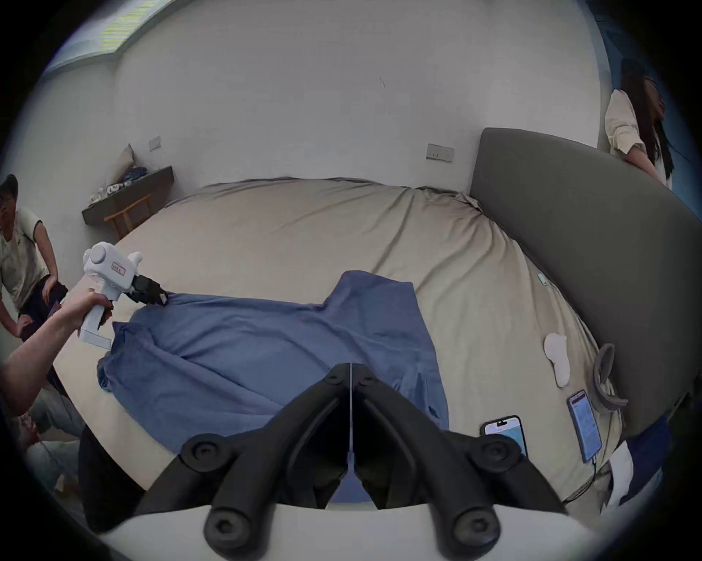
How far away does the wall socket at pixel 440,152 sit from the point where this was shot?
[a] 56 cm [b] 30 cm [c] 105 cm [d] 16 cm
[c] 105 cm
